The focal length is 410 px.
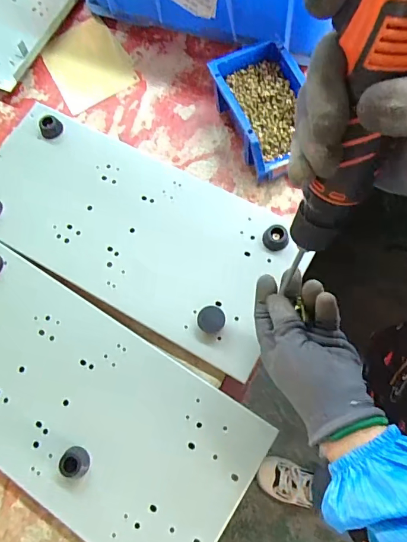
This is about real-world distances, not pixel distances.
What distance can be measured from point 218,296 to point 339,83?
0.310 metres

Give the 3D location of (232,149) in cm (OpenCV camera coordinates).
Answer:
(4.0, -16.8, 56.7)

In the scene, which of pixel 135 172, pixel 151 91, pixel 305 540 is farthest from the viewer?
pixel 305 540

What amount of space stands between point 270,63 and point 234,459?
485mm

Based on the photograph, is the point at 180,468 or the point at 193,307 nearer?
the point at 180,468

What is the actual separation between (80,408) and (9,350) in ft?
0.364

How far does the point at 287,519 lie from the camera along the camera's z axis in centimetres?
113.2

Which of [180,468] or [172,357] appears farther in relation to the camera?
[172,357]

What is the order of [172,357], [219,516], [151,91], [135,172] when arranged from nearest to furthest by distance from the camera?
1. [219,516]
2. [172,357]
3. [135,172]
4. [151,91]

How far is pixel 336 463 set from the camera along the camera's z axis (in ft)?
1.061

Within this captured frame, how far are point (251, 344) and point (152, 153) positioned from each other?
29.7 centimetres

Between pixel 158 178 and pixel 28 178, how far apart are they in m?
0.176

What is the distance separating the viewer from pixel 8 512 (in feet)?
1.487

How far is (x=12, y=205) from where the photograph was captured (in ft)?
1.777

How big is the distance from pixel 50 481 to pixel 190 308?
0.783 feet

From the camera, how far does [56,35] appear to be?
654mm

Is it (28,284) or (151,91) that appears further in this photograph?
(151,91)

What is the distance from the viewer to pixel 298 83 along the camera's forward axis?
0.515m

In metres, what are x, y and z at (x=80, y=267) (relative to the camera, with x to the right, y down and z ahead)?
(-0.151, -0.005, 0.509)

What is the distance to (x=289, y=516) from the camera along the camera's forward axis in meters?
1.133

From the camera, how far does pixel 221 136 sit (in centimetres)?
57.6

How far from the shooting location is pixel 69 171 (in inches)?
21.72

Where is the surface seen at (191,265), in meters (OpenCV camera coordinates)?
(-0.015, -0.006, 0.502)
